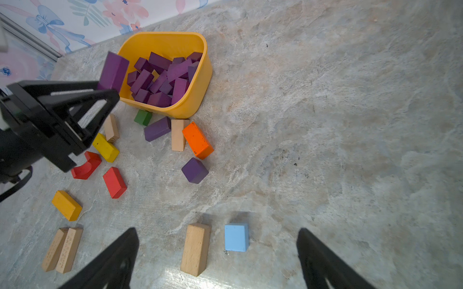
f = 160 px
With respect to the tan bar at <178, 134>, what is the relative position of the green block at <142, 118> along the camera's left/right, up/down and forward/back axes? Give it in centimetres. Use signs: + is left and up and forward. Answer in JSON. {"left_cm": 9.7, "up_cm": 4.0, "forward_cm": 4.5}
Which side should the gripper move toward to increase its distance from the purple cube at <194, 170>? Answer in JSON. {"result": "right"}
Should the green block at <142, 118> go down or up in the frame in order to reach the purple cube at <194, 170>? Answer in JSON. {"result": "down"}
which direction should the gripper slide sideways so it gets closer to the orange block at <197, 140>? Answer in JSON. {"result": "left"}
